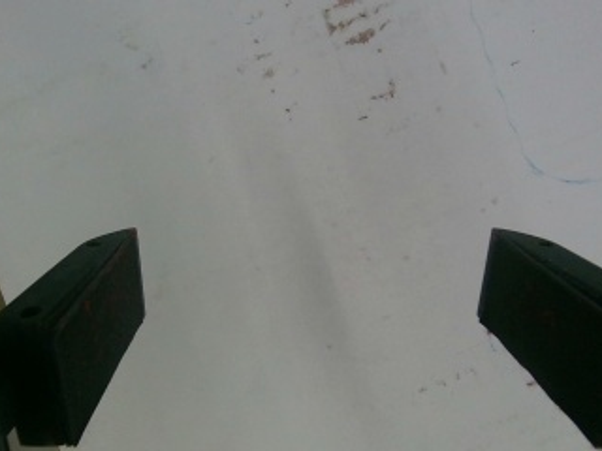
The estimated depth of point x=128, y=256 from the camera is 8.5 centimetres.
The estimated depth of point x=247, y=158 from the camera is 22.5 centimetres.
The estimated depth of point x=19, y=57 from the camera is 21.7 centimetres.
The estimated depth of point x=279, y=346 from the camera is 22.8 centimetres.
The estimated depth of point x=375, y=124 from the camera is 22.8 centimetres.
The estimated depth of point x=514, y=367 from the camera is 23.5 centimetres.
